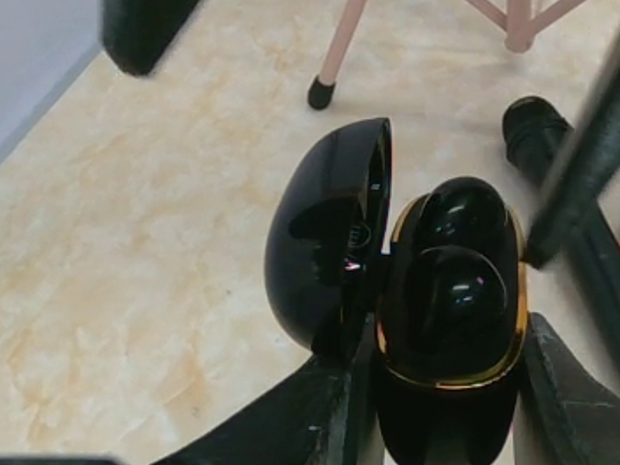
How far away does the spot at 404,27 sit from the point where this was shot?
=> ~68.1 cm
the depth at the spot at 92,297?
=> ~55.7 cm
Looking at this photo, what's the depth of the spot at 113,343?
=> ~52.8 cm
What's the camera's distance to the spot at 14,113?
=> ~71.3 cm
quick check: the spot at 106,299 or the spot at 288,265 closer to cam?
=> the spot at 288,265
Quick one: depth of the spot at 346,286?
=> ~10.8 cm
